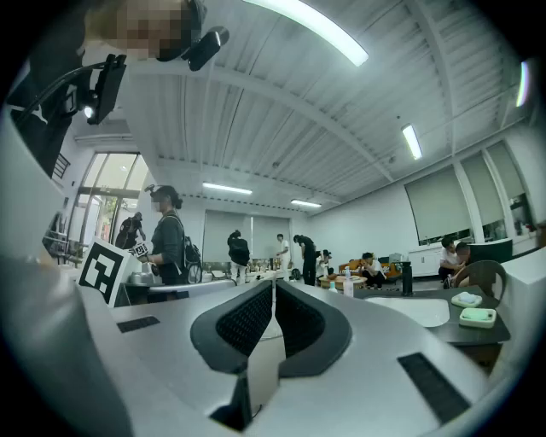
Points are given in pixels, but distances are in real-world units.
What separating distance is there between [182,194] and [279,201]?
3306mm

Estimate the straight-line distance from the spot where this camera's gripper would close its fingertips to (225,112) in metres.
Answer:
2.145

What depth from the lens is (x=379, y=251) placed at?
3150 millimetres

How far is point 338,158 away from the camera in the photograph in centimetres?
243.4

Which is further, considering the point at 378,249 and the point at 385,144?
the point at 378,249

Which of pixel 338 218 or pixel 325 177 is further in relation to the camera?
pixel 338 218

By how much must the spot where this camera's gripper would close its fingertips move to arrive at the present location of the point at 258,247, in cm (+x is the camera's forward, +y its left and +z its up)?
(456.9, 56.9, -99.8)

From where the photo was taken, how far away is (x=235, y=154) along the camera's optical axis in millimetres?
2288

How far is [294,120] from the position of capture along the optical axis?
5.412ft

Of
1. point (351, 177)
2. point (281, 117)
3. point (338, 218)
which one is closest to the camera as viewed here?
point (281, 117)

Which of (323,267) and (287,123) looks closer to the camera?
(287,123)

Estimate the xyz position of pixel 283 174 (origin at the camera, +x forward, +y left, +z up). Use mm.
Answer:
(3032, -243, 1073)

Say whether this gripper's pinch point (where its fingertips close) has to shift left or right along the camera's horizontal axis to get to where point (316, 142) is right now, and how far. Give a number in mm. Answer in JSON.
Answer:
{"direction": "right", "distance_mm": 765}

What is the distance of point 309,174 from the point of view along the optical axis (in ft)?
10.008

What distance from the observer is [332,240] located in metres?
4.677

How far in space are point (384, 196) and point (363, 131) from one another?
244.6cm

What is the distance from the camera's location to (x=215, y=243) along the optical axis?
4.054 m

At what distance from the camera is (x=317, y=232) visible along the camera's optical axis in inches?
208.26

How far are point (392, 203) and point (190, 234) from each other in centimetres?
615.9

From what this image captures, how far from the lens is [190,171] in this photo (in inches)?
96.96

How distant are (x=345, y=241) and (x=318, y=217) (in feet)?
5.098

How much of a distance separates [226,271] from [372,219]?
4.893m

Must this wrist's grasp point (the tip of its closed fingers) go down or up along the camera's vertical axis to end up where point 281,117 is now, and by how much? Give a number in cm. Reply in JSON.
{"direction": "up", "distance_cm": 153.2}

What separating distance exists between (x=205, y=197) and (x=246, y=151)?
8.455 feet

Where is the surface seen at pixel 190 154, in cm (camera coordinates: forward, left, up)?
(214.6, 164.4, 126.5)

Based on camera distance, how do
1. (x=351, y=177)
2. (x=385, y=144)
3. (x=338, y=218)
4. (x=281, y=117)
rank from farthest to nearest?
(x=338, y=218) → (x=351, y=177) → (x=385, y=144) → (x=281, y=117)

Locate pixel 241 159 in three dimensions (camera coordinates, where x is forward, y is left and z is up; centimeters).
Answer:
(244.2, 64.5, 120.8)
